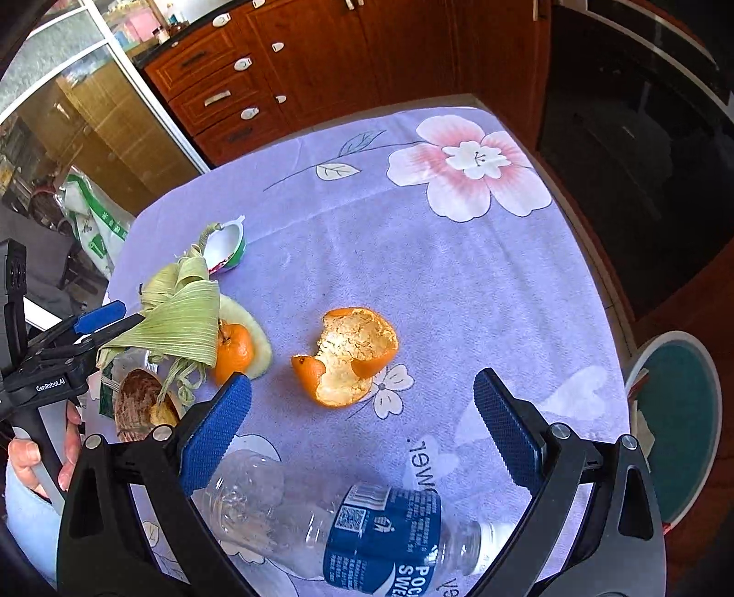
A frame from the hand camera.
how wide would u say the orange peel is
Measure in metres.
Best guess: 0.038 meters.
How far back from the lens is the orange peel in metres?
Somewhere near 0.163 meters.
